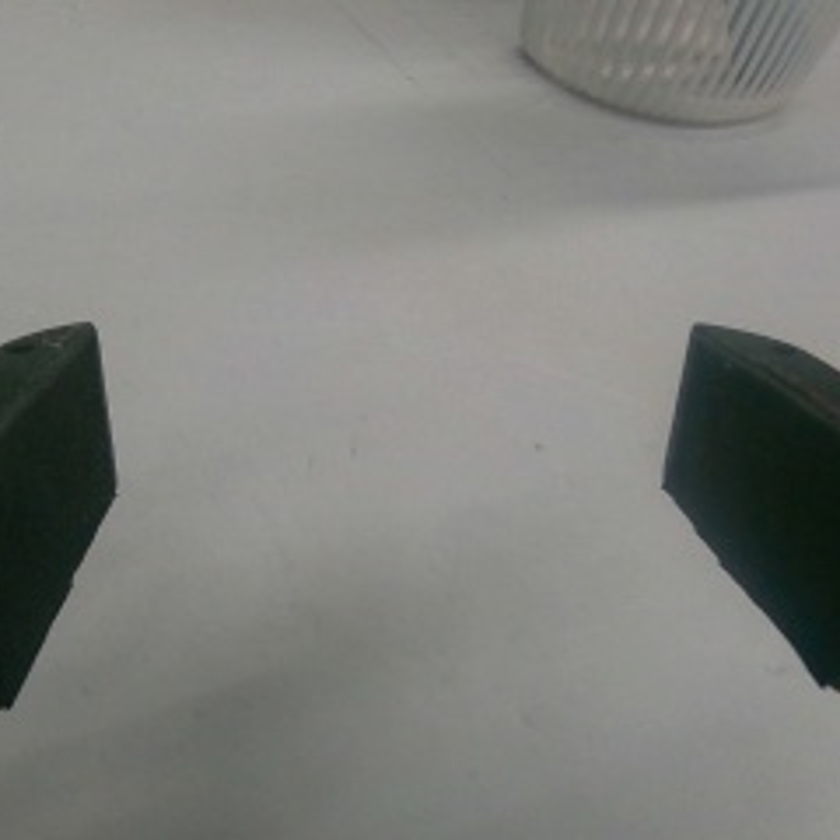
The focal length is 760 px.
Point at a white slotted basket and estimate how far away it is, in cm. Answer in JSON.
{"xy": [677, 61], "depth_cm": 27.6}
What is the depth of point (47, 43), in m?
0.26
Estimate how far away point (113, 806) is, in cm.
10.6
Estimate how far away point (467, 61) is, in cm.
30.7
